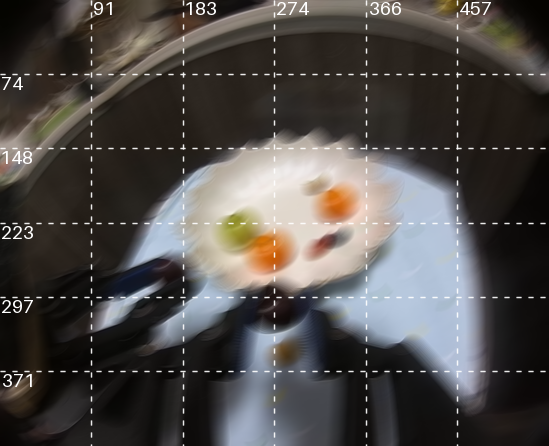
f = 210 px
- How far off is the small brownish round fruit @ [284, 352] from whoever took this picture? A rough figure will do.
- I'd estimate 192 millimeters.
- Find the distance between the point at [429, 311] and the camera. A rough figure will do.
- 190 millimeters or so.
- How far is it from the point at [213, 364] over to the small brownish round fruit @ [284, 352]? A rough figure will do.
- Looks like 150 millimeters.
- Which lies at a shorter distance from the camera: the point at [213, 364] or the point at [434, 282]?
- That would be the point at [213, 364].
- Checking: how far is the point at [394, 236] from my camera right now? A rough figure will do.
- The depth is 264 millimeters.
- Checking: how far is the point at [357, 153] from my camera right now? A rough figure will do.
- 495 millimeters or so.
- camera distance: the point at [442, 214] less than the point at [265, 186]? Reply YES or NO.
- YES
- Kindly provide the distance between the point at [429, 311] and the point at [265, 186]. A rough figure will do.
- roughly 316 millimeters
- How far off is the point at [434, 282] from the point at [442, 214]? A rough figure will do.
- 123 millimeters or so.
